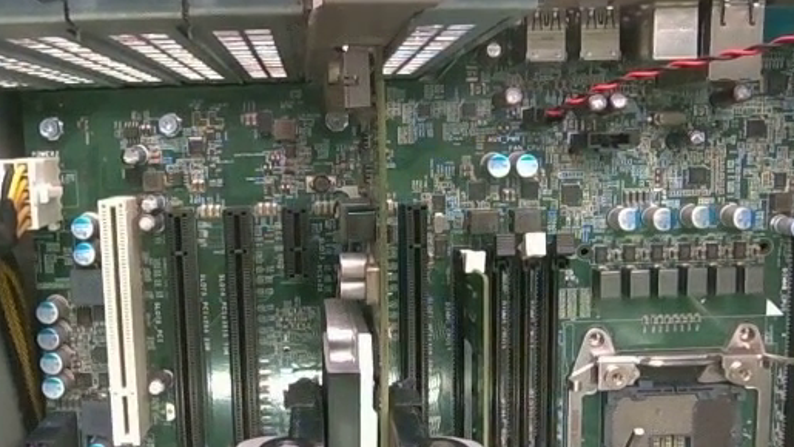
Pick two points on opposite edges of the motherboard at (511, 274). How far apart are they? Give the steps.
True span ≈ 27.5 cm
Endpoints: (36, 247), (791, 291)
Span in the image = √((791 − 36)² + (291 − 247)²) = 756 px
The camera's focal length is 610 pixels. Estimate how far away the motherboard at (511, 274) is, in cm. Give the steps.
Distance = focal length × true span / span in the image = 610 × 27.5 / 756 = 22.2 cm
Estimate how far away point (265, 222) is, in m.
0.22
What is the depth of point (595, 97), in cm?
20.2
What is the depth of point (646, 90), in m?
0.21
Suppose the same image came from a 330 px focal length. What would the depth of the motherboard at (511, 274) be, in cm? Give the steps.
Distance = focal length × true span / span in the image = 330 × 27.5 / 756 = 12.0 cm
